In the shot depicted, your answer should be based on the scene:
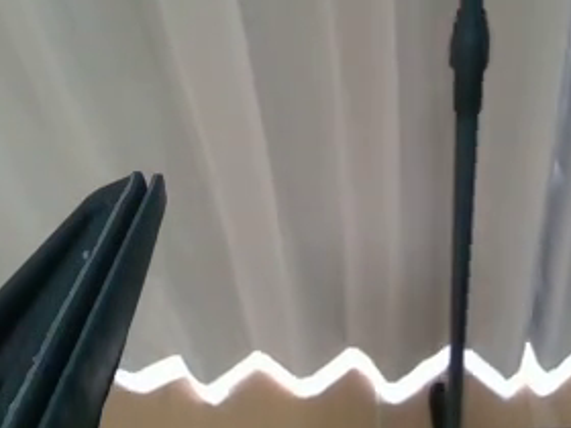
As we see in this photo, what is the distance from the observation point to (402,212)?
39.21 inches

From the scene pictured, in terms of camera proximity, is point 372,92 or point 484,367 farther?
point 484,367

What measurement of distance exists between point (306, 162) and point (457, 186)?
0.343 meters

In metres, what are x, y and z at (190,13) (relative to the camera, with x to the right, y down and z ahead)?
(-0.113, -0.245, 0.828)

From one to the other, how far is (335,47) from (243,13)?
0.436 ft

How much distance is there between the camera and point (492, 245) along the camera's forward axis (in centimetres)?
103.1

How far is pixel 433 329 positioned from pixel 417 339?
0.118 ft

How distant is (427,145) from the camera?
927mm

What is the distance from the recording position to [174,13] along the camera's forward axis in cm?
83.5

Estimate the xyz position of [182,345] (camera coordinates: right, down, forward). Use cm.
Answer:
(-19.3, 25.2, 129.3)

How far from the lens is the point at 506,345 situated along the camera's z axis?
1.172m

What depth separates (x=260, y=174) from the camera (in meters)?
0.977

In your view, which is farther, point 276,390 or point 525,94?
point 276,390

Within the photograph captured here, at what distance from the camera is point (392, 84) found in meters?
0.849

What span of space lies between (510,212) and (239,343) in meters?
0.611

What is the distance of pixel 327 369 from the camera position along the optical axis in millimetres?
1316

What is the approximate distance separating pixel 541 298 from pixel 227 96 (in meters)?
0.631

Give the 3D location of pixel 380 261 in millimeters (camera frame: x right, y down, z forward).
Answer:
(160, 80, 1095)

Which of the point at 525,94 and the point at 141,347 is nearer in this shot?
the point at 525,94

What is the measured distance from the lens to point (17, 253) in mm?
1137

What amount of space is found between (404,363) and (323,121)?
0.554m
